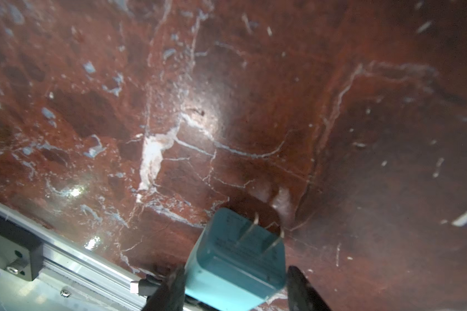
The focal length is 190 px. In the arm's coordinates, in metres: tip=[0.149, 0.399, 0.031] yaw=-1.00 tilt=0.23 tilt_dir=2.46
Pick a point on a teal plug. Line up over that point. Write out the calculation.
Teal plug: at (236, 259)
Spot straight below the gripper: (231, 274)
Offset right in the picture: about 0.003 m
Offset up in the picture: about 0.019 m
Picture right, in the arm's axes = (cos(yaw), sin(yaw)) = (cos(-1.00), sin(-1.00)) = (0.540, -0.841)
Picture up, in the arm's axes = (-sin(yaw), cos(yaw)) = (0.841, 0.540)
Move = offset right * picture right + offset up * picture up = 0.003 * (0.540, -0.841) + 0.019 * (0.841, 0.540) = (0.018, 0.008) m
New position = tip + move = (0.149, 0.399) + (0.018, 0.008) = (0.167, 0.407) m
Distance to move = sqrt(0.018^2 + 0.008^2) = 0.01970 m
Lined up to begin with (within 0.02 m)? 0.01970 < 0.02, so yes
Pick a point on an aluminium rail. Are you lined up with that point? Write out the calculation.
Aluminium rail: at (89, 267)
Spot straight below the gripper: (231, 274)
Offset right in the picture: about -0.133 m
Offset up in the picture: about -0.065 m (measured in the arm's xy plane; from this camera angle, the point appears above the landing spot)
Picture right, in the arm's axes = (cos(yaw), sin(yaw)) = (cos(-1.00), sin(-1.00)) = (0.540, -0.841)
Picture up, in the arm's axes = (-sin(yaw), cos(yaw)) = (0.841, 0.540)
Move = offset right * picture right + offset up * picture up = -0.133 * (0.540, -0.841) + (-0.065) * (0.841, 0.540) = (-0.126, 0.077) m
New position = tip + move = (0.149, 0.399) + (-0.126, 0.077) = (0.023, 0.476) m
Distance to move = sqrt((-0.126)^2 + 0.077^2) = 0.148 m
Lined up (within 0.02 m)? 0.148 >= 0.02, so no
